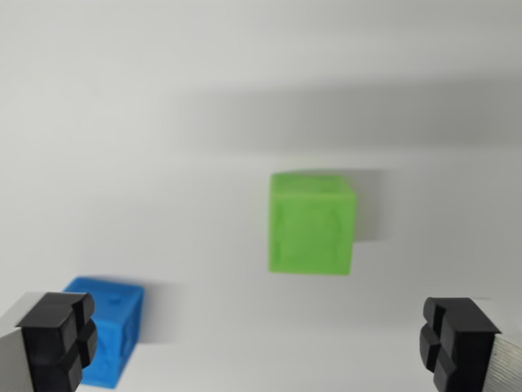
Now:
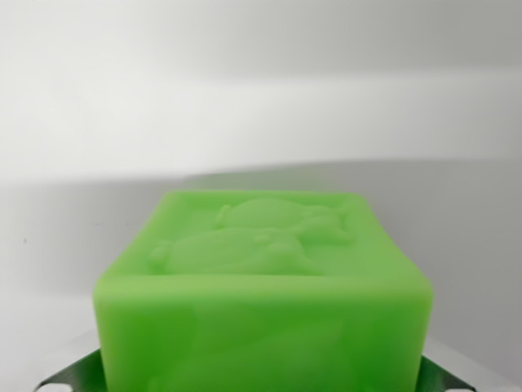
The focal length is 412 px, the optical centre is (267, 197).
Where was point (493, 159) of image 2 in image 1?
[399, 164]
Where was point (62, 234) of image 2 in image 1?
[225, 194]
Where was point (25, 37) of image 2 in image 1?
[220, 117]
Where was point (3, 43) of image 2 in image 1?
[211, 119]
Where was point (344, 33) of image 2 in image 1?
[340, 116]
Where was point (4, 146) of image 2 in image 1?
[206, 158]
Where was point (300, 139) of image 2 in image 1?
[323, 155]
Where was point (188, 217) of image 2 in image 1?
[284, 184]
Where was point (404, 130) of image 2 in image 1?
[364, 152]
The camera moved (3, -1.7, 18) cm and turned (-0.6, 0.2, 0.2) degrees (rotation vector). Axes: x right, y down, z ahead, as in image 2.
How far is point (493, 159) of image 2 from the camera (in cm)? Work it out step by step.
Match in image 1: (399, 164)
Lens distortion: small
Without the rotation = (399, 164) rotated by (0.6, -0.2, -0.2) degrees = (397, 159)
Shift in x = 397 - 493 = -96 px
Pixels from centre = 397 - 267 = 130 px
Depth = (focal length * move right - pixels from centre * move ahead) / shift = (412 * 3 - 130 * 18) / (-96) = (1236 - 2340) / (-96) = -1104 / (-96) = 11.5 cm
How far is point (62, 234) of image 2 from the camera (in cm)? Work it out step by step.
Match in image 1: (225, 194)
Lens distortion: small
Without the rotation = (225, 194) rotated by (0.6, -0.2, -0.2) degrees = (224, 190)
Shift in x = 224 - 62 = 162 px
Pixels from centre = 224 - 267 = -43 px
Depth = (focal length * move right - pixels from centre * move ahead) / shift = (412 * 3 - (-43) * 18) / 162 = (1236 - (-774)) / 162 = 2010 / 162 = 12.4 cm
